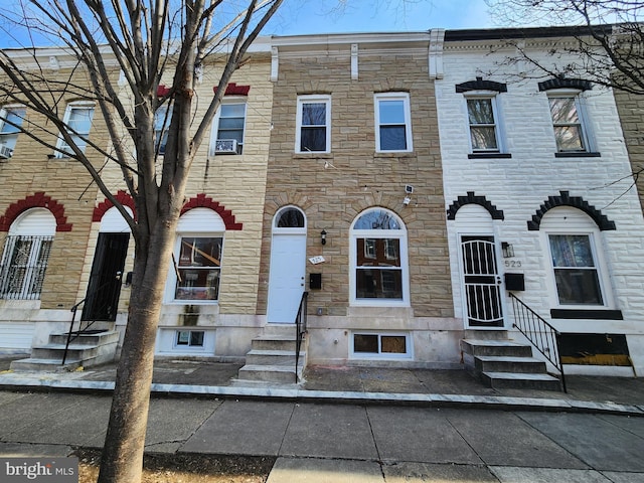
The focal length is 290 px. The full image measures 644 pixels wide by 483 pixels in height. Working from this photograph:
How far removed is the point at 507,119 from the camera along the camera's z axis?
7.48 metres

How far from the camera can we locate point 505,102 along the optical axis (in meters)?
7.59

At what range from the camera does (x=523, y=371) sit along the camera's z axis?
5293 millimetres

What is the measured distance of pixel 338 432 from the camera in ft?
11.8

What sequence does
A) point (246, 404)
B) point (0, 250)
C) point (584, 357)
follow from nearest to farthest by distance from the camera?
point (246, 404) < point (584, 357) < point (0, 250)

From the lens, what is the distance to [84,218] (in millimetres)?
7441

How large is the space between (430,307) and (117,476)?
5.92m

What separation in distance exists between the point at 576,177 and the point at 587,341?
3.83m

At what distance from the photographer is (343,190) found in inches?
287

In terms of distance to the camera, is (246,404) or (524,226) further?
(524,226)

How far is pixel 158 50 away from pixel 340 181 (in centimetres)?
505

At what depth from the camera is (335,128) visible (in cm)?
771

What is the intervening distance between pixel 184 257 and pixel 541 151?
943 cm

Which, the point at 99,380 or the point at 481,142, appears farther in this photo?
the point at 481,142

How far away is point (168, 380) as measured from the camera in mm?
5164

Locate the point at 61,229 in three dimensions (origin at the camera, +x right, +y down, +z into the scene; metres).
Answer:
(-6.68, -0.30, 7.38)

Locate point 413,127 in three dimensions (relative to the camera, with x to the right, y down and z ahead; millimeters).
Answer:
(2408, -3020, 7598)

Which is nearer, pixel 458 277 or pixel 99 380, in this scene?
pixel 99 380

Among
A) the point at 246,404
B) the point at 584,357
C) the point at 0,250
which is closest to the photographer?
the point at 246,404

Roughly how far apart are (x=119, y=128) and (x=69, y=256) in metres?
3.69

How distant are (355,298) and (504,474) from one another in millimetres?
4182

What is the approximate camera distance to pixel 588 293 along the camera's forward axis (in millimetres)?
6559

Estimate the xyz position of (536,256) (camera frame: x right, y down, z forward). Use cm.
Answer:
(498, 34, 666)
